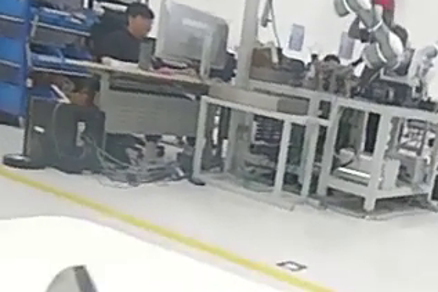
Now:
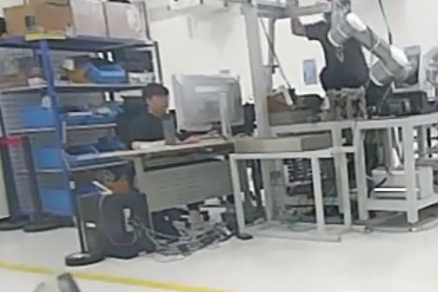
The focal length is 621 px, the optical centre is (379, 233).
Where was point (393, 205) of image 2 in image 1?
[353, 188]
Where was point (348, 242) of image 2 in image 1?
[301, 213]
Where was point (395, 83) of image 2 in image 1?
[385, 70]
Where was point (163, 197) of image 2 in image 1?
[122, 121]
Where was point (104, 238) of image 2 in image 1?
[50, 146]
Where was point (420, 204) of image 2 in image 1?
[380, 194]
